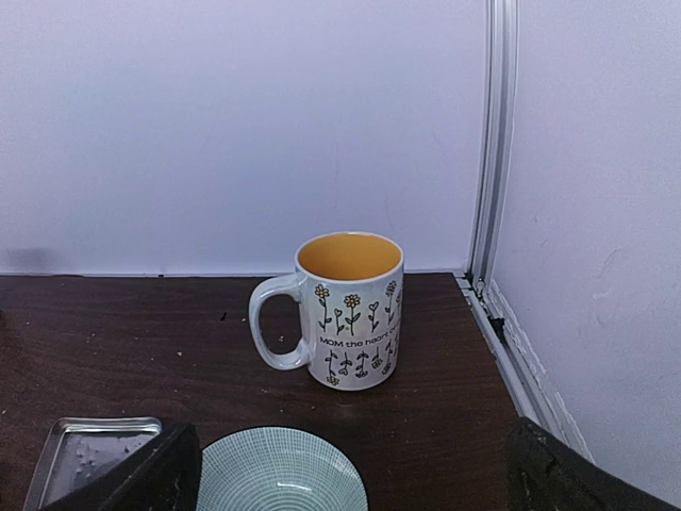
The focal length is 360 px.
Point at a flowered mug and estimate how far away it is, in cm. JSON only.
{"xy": [346, 341], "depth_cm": 27.2}
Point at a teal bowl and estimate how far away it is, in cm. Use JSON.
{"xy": [261, 468], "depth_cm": 20.1}
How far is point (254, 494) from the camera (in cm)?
19.4
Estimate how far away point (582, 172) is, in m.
0.277
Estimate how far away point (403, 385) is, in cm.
31.3
